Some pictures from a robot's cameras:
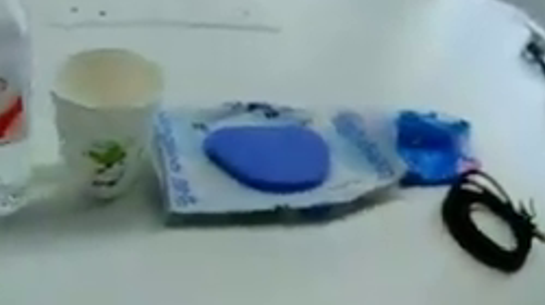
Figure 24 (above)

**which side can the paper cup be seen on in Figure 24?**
left

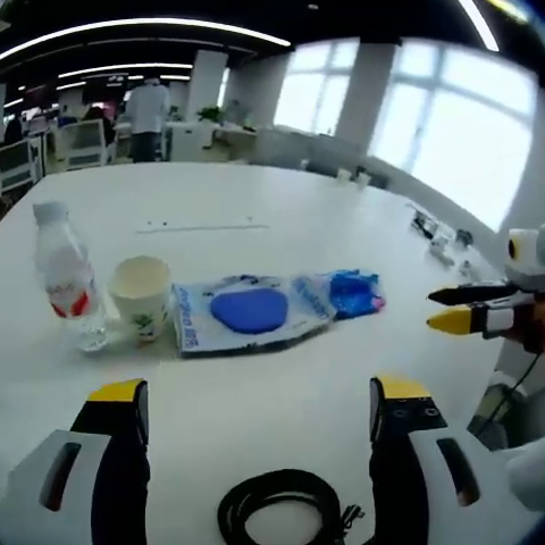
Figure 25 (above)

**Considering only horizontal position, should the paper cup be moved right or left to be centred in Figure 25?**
right

